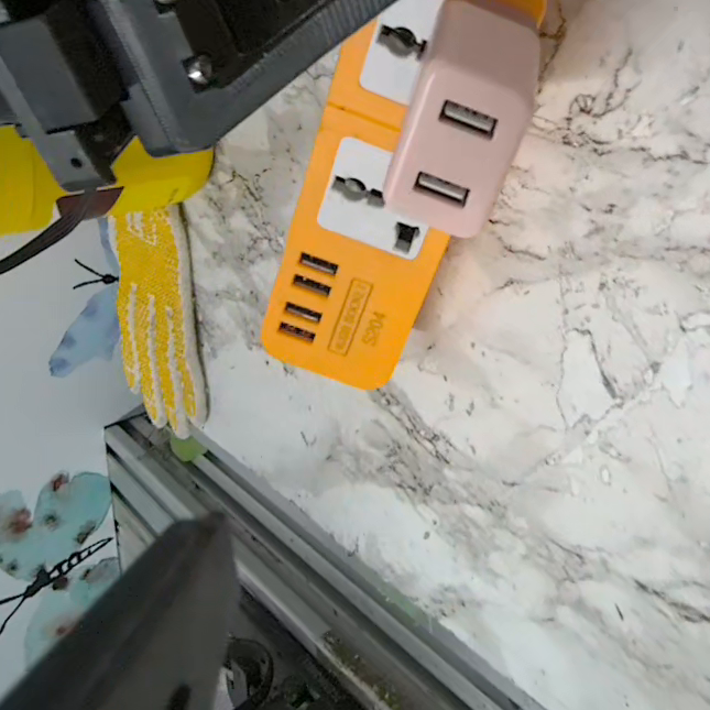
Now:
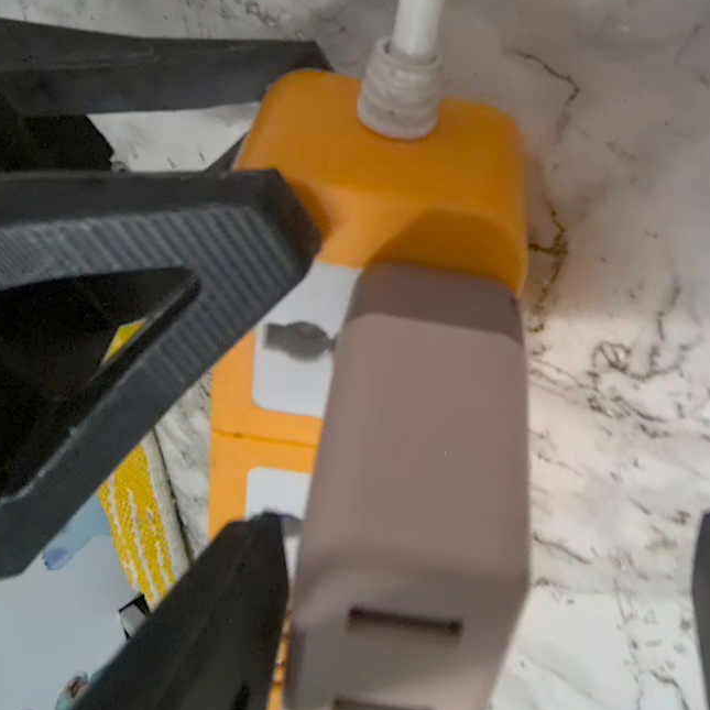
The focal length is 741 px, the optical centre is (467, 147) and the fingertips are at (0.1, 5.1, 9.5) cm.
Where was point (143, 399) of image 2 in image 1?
[308, 45]
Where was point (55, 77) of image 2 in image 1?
out of view
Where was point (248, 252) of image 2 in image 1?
out of view
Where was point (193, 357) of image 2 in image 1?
[338, 28]
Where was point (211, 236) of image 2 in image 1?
out of view
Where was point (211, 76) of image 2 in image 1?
out of view
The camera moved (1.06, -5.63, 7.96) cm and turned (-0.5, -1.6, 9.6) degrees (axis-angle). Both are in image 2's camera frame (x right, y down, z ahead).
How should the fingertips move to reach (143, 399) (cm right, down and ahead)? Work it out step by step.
In image 1: (308, 45)
Lens distortion: small, but non-square pixels can throw off triangulation
Estimated depth ≈ 11.3 cm
Right of the camera ≈ -5.0 cm
Down from the camera ≈ 3.6 cm
From the fingertips = (right, down, depth) - fingertips = (-5.0, 3.6, 11.3) - (0.1, 5.1, 9.5) = (-5.1, -1.5, 1.8) cm
Between the fingers? no
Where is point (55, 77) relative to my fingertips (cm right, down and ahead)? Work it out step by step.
In image 1: out of view, so can't triangulate
Estimated depth ≈ 13.6 cm
Right of the camera = (x - centre x) × depth / focal length = (55 - 467) × 13.6 / 741 = -7.6 cm
Down from the camera = (y - centre y) × depth / focal length = (77 - 147) × 13.6 / 741 = -1.3 cm
From the fingertips = (right, down, depth) - fingertips = (-7.6, -1.3, 13.6) - (0.1, 5.1, 9.5) = (-7.7, -6.4, 4.1) cm
Between the fingers? no
